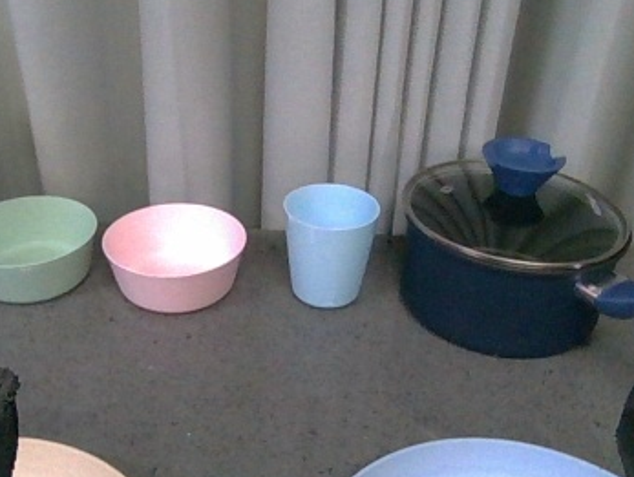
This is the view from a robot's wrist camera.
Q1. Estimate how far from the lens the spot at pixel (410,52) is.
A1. about 61.2 centimetres

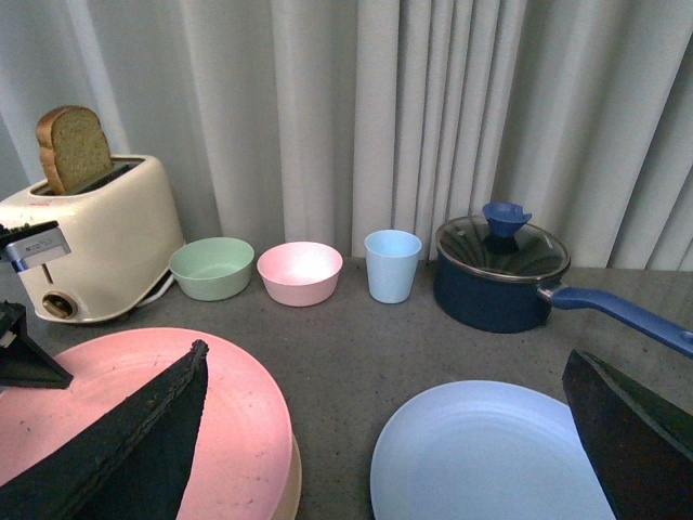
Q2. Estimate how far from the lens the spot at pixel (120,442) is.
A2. about 6.9 centimetres

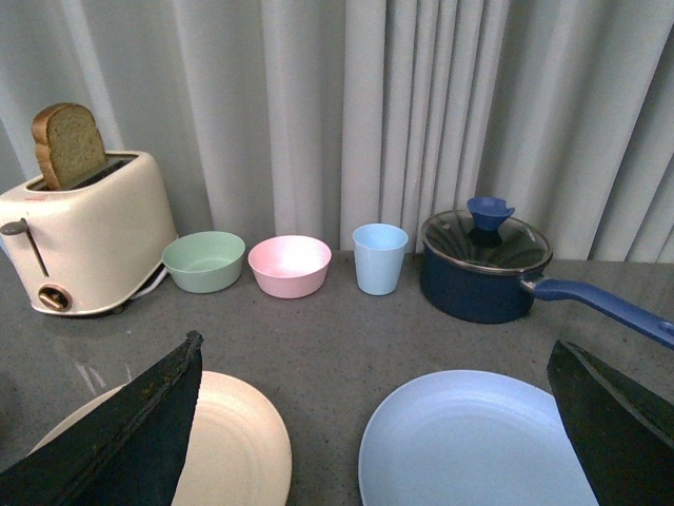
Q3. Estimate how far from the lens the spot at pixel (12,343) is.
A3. about 50.5 centimetres

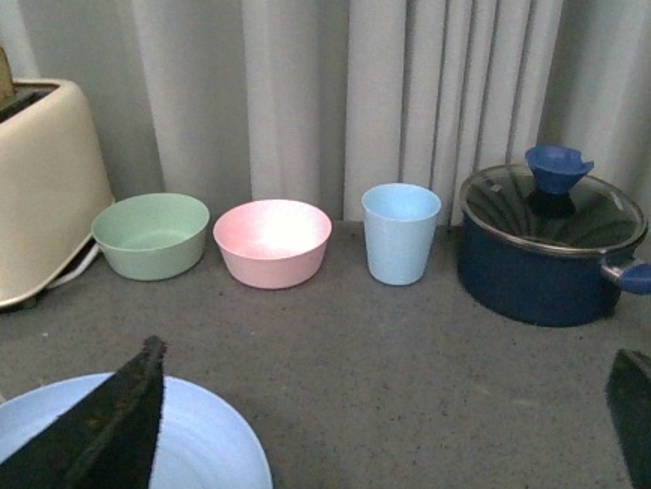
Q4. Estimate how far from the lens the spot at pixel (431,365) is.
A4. about 49.4 centimetres

